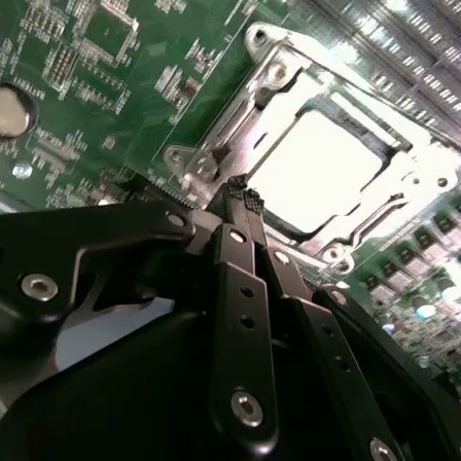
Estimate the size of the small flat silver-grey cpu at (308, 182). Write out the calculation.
True size ≈ 4.3 cm
Edges: (280, 217), (349, 134)
Size in the image = sqrt((349 - 280)^2 + (217 - 134)^2) = 108 px
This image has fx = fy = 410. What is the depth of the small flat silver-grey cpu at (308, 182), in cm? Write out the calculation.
Depth = focal length * true size / size in the image = 410 * 4.3 / 108 = 16.3 cm
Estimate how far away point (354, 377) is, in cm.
8.1
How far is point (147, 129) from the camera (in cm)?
16.5
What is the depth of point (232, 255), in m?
0.108
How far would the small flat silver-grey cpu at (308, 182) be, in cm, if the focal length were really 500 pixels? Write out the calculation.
Depth = focal length * true size / size in the image = 500 * 4.3 / 108 = 19.9 cm
